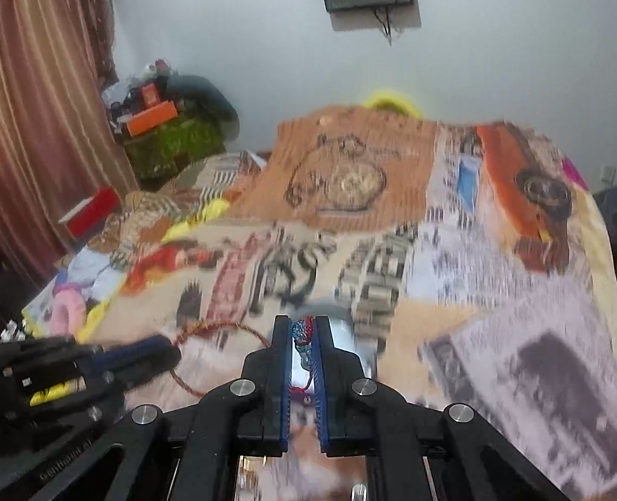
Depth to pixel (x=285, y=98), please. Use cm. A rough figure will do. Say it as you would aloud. one hundred fifty-three centimetres
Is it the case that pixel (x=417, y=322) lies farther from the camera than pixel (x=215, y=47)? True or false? false
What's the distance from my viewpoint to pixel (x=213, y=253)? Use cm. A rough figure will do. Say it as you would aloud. forty-five centimetres
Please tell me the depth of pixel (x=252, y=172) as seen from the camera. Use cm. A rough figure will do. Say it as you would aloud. one hundred eleven centimetres
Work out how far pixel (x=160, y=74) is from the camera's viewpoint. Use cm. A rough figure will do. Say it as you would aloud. one hundred forty centimetres
